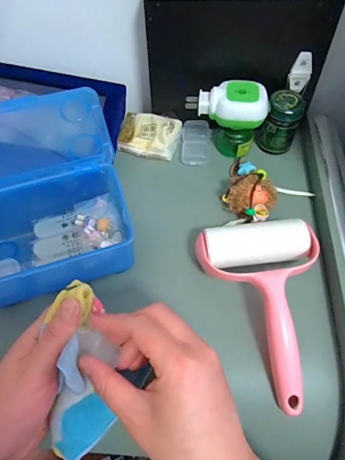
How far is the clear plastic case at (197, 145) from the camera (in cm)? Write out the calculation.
Edges: (196, 119), (194, 166)
Physical size ≈ 6.0 cm
Size in the image = √((196 − 194)² + (166 − 119)²) = 47 px
Focal length ≈ 350 px
Depth = focal length × physical size / size in the image = 350 × 6.0 / 47 = 44.7 cm
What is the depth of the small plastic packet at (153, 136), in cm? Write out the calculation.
Edges: (120, 131), (179, 141)
Physical size ≈ 7.7 cm
Size in the image = √((179 − 120)² + (141 − 131)²) = 60 px
Depth = focal length × physical size / size in the image = 350 × 7.7 / 60 = 44.9 cm
